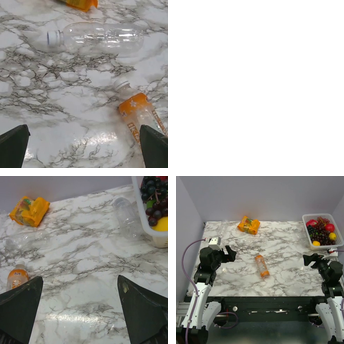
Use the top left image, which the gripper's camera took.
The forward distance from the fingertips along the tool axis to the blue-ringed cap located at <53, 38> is 0.270 meters.
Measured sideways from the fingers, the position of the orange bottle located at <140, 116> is 0.097 meters right.
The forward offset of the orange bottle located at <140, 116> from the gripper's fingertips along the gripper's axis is 0.140 meters.
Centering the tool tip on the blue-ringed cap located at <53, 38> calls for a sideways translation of 0.069 meters left.
